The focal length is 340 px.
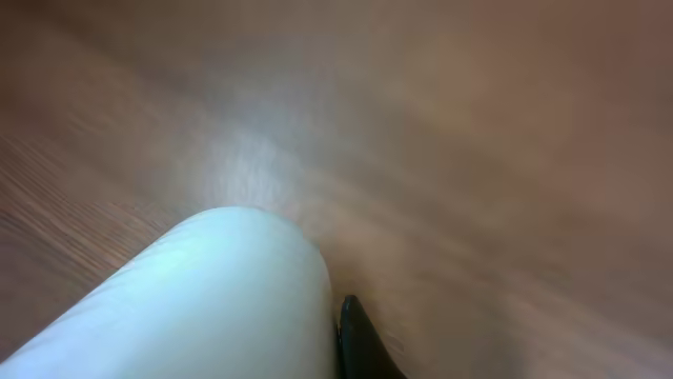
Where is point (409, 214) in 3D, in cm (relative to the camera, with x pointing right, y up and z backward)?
(4.0, -1.3, -19.1)

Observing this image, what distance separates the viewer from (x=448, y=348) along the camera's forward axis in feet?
0.587

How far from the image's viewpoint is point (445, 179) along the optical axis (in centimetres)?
19.3

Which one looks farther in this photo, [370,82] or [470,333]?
[370,82]

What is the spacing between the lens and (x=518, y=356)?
0.178 m

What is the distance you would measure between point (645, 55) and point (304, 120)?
8.21 inches

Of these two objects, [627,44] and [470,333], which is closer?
[470,333]

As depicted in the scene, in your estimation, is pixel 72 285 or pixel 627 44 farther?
pixel 627 44

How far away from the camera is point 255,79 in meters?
0.201

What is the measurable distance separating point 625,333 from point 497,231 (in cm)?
8.4

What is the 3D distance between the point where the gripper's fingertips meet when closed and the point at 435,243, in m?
0.108

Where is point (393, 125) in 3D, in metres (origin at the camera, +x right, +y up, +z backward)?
(0.032, 0.037, -0.198)

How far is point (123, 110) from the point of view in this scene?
0.650 feet

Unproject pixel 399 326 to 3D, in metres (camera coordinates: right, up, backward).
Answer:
(0.033, -0.073, -0.181)

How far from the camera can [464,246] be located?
187 mm

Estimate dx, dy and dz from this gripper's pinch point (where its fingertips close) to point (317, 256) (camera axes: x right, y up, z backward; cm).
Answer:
(-1.0, -0.2, -9.1)

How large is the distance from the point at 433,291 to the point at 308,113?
0.398ft

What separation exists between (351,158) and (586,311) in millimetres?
151

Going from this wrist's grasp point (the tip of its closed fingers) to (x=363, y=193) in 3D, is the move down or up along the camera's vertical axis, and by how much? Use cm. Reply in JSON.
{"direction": "up", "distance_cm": 3.2}

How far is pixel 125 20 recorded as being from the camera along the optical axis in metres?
0.208

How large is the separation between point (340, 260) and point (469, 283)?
71 millimetres

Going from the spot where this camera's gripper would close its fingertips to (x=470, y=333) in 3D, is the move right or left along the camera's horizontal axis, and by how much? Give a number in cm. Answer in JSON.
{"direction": "right", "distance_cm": 7.1}

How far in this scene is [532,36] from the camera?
0.206 metres

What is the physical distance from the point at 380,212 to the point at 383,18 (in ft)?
0.389

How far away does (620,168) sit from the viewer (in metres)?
0.193
